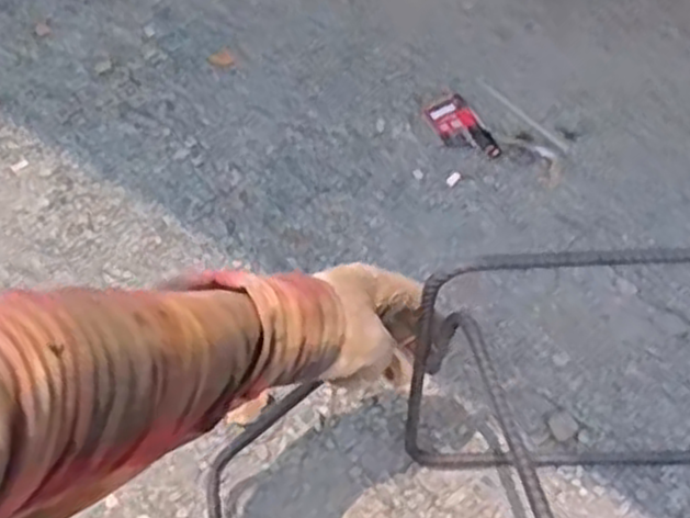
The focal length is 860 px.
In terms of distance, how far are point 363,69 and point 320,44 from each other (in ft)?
0.239

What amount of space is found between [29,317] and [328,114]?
0.704 meters

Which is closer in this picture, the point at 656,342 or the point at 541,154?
the point at 656,342

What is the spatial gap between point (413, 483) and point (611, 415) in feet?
0.629

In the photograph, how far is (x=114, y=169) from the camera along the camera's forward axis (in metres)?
0.952

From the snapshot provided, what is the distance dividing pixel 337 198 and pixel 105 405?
58.3 centimetres

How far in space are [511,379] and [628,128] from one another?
0.383m

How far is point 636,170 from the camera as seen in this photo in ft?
3.169

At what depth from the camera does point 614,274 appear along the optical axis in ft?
2.840

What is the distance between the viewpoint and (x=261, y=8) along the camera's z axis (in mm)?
1152

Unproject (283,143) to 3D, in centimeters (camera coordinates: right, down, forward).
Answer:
(-7.1, -13.3, 99.0)

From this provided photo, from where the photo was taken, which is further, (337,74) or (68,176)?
(337,74)

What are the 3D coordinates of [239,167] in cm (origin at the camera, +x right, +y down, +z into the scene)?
(-11.8, -10.3, 96.4)

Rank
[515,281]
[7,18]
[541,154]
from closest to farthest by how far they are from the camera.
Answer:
1. [515,281]
2. [541,154]
3. [7,18]

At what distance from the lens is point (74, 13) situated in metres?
1.137

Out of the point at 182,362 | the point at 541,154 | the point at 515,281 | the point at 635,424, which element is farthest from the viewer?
the point at 541,154

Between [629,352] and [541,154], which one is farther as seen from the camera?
[541,154]

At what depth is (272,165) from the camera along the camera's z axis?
96.9cm

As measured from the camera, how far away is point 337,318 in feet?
1.728

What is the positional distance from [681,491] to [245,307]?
17.34 inches

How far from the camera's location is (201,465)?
0.735 m

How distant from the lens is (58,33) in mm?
1112

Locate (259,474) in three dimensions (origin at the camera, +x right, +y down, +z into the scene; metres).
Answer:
(-0.073, 0.183, 0.731)
